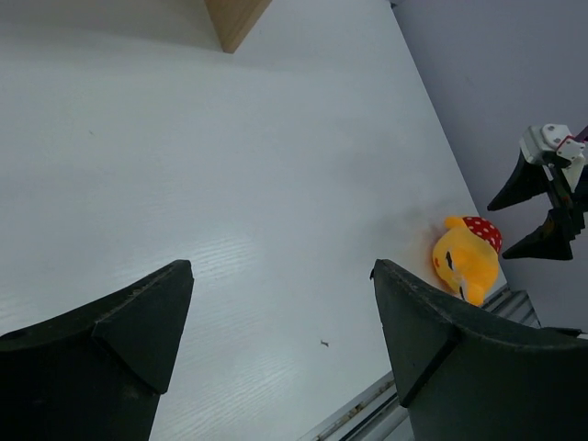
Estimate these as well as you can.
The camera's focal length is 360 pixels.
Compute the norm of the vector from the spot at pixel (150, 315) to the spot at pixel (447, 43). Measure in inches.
About 36.0 inches, straight-line.

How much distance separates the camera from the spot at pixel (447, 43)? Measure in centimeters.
Roughly 80.9 centimeters.

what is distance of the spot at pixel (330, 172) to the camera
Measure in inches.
Approximately 20.1 inches.

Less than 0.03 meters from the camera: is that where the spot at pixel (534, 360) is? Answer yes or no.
no

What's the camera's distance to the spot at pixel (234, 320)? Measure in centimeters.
The spot at pixel (234, 320) sits about 35.2 centimeters away.

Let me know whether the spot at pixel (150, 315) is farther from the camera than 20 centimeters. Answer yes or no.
no

